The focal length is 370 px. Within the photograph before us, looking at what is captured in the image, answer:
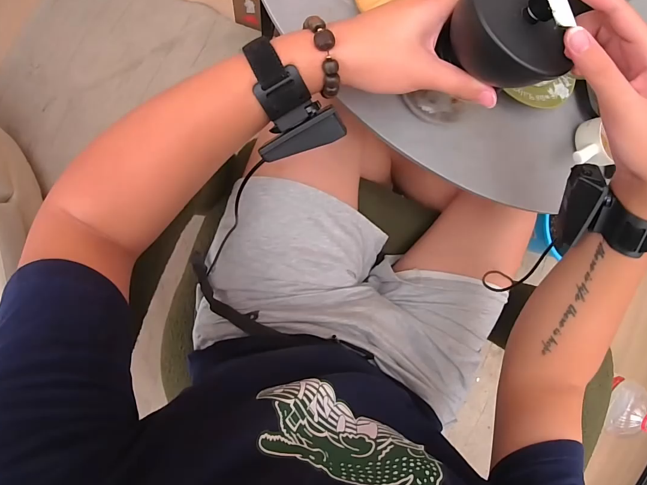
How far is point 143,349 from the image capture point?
36.28 inches

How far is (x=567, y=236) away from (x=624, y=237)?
55 millimetres

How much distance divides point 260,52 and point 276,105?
0.042 meters

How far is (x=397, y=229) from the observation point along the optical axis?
2.098ft

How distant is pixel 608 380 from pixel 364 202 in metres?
0.537

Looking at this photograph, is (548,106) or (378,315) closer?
(548,106)

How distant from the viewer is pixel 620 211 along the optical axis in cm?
21.5

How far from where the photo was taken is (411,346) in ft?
1.691

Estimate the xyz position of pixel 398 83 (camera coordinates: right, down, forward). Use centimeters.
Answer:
(5.3, -11.7, 24.9)

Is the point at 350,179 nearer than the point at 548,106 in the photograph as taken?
No

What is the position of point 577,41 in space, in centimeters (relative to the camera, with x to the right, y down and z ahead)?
(14.6, -11.9, 15.4)

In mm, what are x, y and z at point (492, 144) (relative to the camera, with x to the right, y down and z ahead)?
(183, -108, 362)

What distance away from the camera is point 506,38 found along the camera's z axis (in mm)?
183

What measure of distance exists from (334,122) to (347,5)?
175 millimetres

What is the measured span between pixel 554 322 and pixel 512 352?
0.250ft

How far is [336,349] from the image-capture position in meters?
0.471

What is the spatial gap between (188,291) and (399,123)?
0.434 meters

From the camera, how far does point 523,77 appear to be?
0.220m

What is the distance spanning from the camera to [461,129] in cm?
35.9

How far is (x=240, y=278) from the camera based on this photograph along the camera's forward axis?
1.615ft
